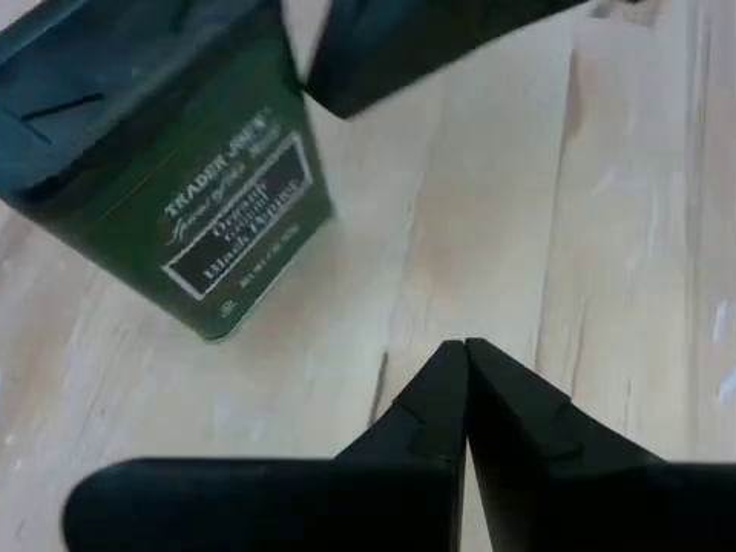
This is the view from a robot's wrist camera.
From the viewpoint of this photo, pixel column 361, row 180 is 7.0 in away.
In this image, the depth of pixel column 382, row 321 is roughly 6.2 in.
The range from the camera to pixel column 586, row 354 is 6.0 in.
Pixel column 466, row 503 and pixel column 669, row 238 differ in depth, and the closer of them is pixel column 466, row 503.
The camera sees pixel column 252, row 443 at a depth of 5.7 in.
Between pixel column 669, row 238 and pixel column 382, row 321, the distance is 4.1 in.
